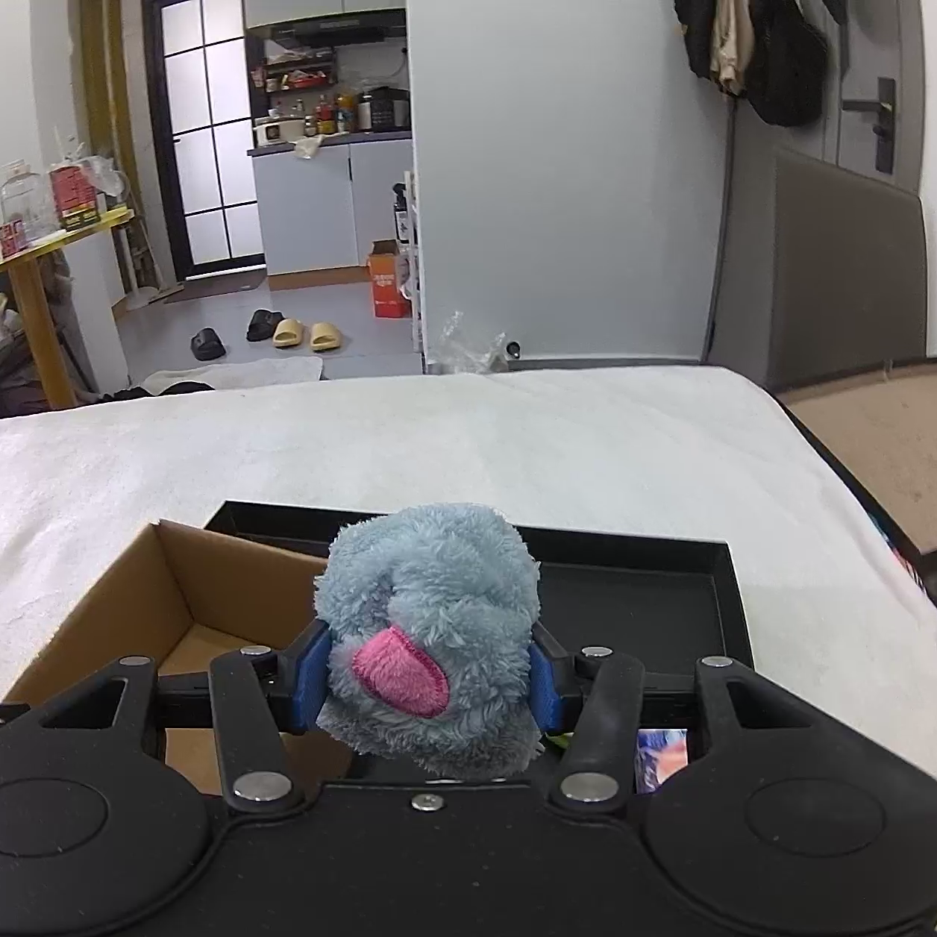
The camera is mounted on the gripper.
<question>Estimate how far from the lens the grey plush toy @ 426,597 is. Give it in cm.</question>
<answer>Somewhere near 11.2 cm.</answer>
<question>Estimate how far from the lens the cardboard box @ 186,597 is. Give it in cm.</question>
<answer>Somewhere near 33.5 cm.</answer>
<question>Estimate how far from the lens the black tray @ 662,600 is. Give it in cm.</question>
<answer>Somewhere near 35.4 cm.</answer>
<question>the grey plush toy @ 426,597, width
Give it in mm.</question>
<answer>I'd estimate 42 mm.</answer>
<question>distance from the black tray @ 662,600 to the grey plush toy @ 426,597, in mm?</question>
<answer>roughly 296 mm</answer>
